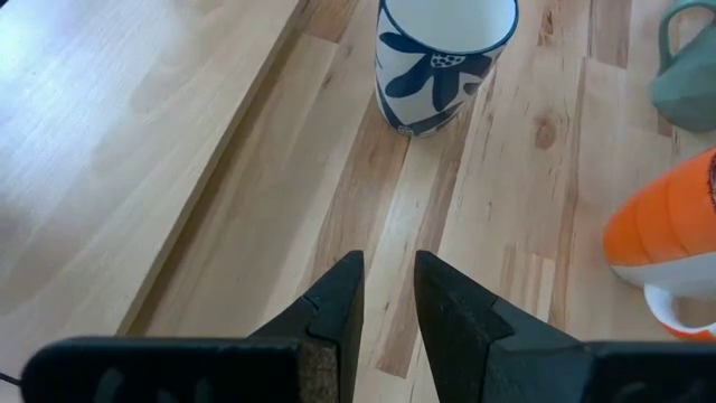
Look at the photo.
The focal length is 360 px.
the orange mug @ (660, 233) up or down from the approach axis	down
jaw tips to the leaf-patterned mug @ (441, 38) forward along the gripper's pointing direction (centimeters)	12.6
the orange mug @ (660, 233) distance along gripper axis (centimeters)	10.0
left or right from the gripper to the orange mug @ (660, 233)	right
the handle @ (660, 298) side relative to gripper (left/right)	right
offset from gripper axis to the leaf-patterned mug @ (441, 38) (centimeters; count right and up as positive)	3.5, 7.4
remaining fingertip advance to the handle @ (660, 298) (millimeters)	100
